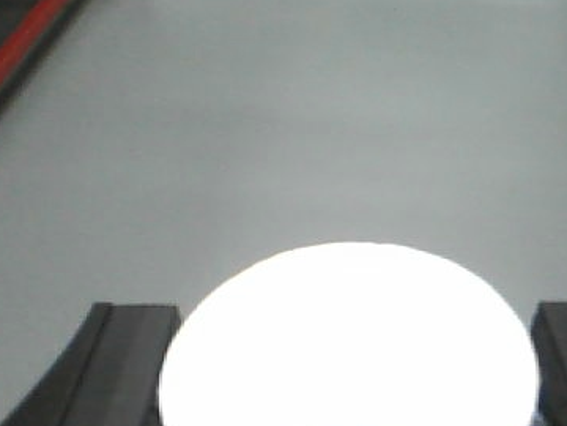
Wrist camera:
| distance from camera to point (544, 85) | 207 cm |
| estimated depth of point (405, 134) | 192 cm |
| point (328, 302)-point (37, 168) closer to camera | point (328, 302) |
| point (347, 180) distance from viewpoint | 181 cm |
| line length point (405, 134) to point (307, 171) | 28 cm |
